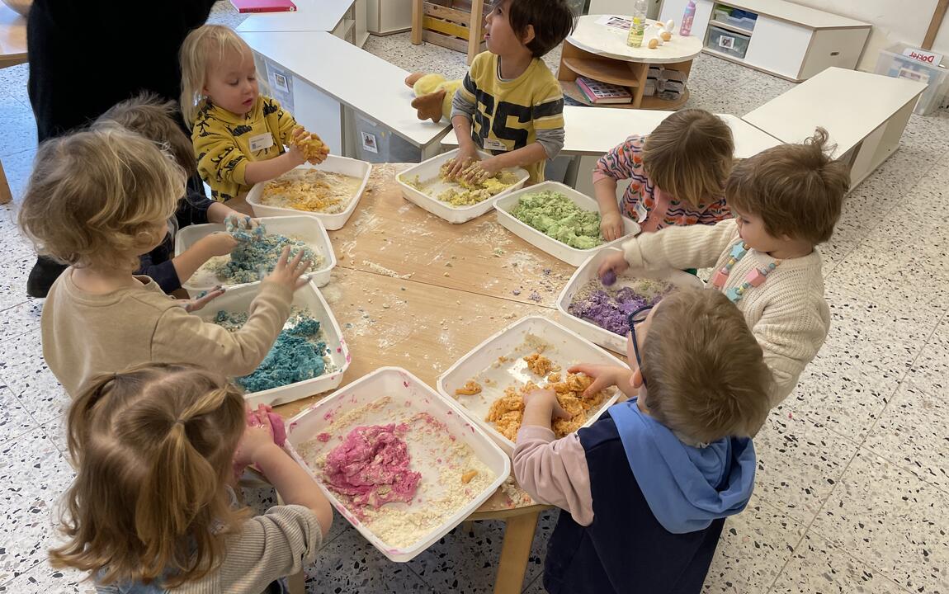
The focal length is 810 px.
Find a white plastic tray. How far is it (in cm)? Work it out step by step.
Position in the image: (419, 454)
Endpoints: (318, 402), (492, 492)
Size in the image = sqrt((492 - 318)^2 + (492 - 402)^2) = 196 px
Real size ≈ 32.7 cm
Depth = focal length * real size / size in the image = 810 * 32.7 / 196 = 135.1 cm
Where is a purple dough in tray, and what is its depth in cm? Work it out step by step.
Position in the image: (611, 308)
Endpoints: (568, 310), (660, 297)
Size in the image = sqrt((660 - 568)^2 + (310 - 297)^2) = 93 px
Real size ≈ 18.8 cm
Depth = focal length * real size / size in the image = 810 * 18.8 / 93 = 163.7 cm
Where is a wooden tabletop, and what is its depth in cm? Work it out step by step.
Position in the image: (431, 292)
Endpoints: (351, 219), (536, 506)
Size in the image = sqrt((536 - 351)^2 + (506 - 219)^2) = 341 px
Real size ≈ 69.2 cm
Depth = focal length * real size / size in the image = 810 * 69.2 / 341 = 164.4 cm
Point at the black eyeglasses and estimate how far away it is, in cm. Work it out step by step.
Position in the image: (632, 331)
Endpoints: (639, 308), (643, 384)
Size in the image = sqrt((643 - 639)^2 + (384 - 308)^2) = 76 px
Real size ≈ 12.5 cm
Depth = focal length * real size / size in the image = 810 * 12.5 / 76 = 133.2 cm
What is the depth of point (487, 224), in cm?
182.7
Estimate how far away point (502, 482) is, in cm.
126.0
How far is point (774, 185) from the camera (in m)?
1.397
